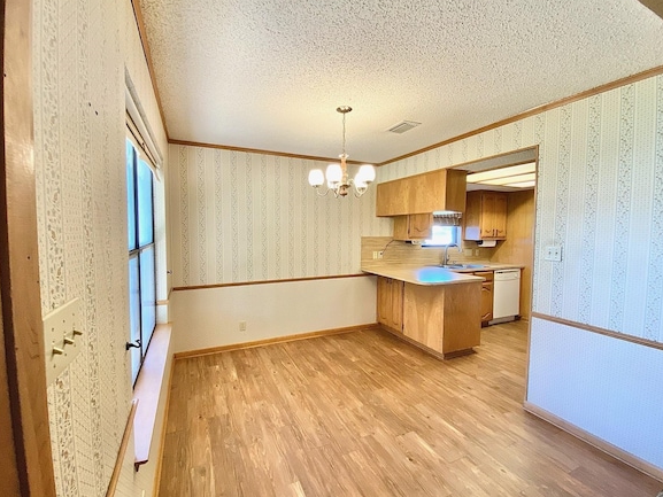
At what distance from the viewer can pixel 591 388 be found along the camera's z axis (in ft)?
6.65

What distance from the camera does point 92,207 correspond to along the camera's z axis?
26.4 inches

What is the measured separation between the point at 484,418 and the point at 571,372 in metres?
0.70

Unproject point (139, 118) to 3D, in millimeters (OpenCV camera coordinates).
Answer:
(-952, -645, 1394)

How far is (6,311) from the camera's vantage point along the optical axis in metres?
0.31

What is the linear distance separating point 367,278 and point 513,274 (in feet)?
7.77

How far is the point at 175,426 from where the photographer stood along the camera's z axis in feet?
6.78

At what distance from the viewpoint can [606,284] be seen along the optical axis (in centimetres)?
194

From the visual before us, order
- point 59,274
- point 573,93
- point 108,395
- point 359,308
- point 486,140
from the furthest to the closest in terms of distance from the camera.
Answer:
point 359,308
point 486,140
point 573,93
point 108,395
point 59,274

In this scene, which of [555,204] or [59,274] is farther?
[555,204]

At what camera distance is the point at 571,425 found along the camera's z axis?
2.12 meters

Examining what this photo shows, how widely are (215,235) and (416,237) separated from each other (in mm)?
2498

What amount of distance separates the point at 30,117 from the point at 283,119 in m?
2.29

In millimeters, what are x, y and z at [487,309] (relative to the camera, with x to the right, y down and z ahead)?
(2314, 897, 4375)

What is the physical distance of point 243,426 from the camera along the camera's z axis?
210 cm

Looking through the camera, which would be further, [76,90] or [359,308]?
[359,308]

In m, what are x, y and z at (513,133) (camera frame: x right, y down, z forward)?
(1.51, -0.96, 2.43)

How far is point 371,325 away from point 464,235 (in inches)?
90.6

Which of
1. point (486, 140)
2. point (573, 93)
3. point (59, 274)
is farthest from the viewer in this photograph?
point (486, 140)

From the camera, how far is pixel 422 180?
3397 mm

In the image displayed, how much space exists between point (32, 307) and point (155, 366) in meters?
1.73

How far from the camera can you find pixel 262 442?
6.37 ft
